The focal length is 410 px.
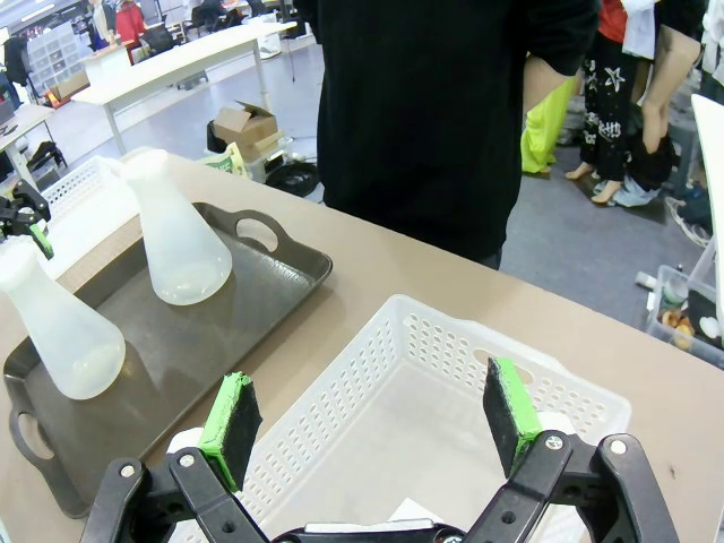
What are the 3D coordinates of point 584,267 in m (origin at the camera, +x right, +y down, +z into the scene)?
(0.947, -0.056, 1.591)

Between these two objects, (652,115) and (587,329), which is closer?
(587,329)

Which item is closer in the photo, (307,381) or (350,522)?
(350,522)

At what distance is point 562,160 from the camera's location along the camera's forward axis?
2.197 m

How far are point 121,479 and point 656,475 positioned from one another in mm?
384

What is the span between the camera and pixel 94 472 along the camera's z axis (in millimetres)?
311

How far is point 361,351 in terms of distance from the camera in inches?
12.61

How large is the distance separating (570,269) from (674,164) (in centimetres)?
94.3

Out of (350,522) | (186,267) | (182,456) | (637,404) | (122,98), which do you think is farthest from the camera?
(122,98)

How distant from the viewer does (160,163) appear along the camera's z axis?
0.355 m

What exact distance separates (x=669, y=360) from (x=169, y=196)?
0.544 m

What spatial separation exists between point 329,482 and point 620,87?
1.987 m

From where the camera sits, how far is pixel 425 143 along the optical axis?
497mm

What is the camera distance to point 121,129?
352.9 centimetres

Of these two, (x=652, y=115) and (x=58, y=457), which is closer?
(x=58, y=457)

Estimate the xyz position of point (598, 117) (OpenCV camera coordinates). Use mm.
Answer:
(1143, -793, 1657)

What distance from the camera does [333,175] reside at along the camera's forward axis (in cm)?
61.2

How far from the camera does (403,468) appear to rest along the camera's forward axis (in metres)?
0.308

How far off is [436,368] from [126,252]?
17.08 inches

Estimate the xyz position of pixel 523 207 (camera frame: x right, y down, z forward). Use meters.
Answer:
(0.787, -0.359, 1.902)

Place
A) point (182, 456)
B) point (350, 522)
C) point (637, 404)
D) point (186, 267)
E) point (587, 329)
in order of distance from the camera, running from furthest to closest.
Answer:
point (186, 267), point (587, 329), point (637, 404), point (350, 522), point (182, 456)

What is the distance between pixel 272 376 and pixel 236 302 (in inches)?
4.37

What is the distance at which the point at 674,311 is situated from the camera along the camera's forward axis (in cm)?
120.7
